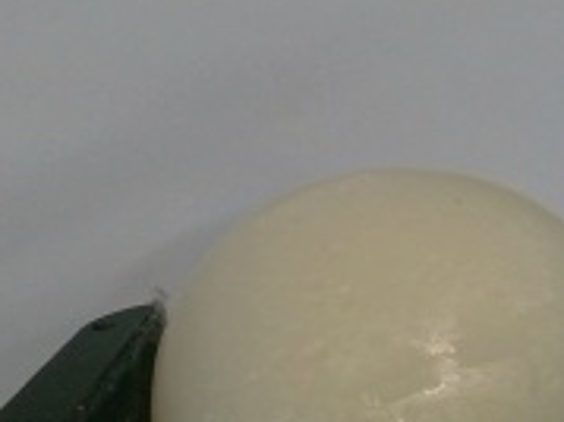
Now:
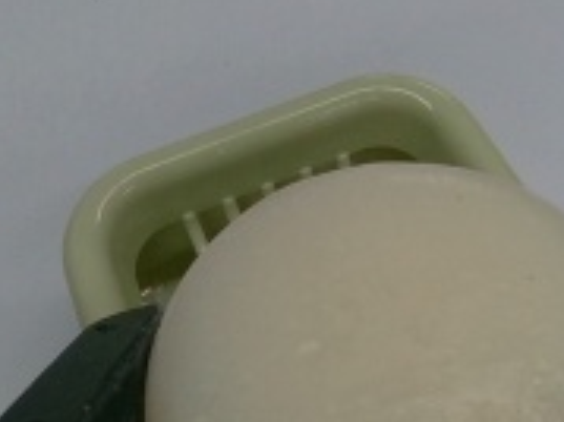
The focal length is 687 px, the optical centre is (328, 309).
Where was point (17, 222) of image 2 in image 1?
out of view
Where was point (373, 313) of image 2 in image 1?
moved
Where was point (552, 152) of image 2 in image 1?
out of view
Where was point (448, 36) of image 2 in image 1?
out of view
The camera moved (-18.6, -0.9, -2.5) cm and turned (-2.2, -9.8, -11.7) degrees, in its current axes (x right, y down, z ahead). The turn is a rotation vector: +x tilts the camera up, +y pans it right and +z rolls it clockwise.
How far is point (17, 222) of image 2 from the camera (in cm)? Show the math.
Match in image 1: out of view, so can't triangulate
Estimated depth ≈ 16.4 cm
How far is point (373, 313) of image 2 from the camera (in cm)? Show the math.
Match in image 1: it moved, so can't triangulate
Estimated depth ≈ 7.7 cm
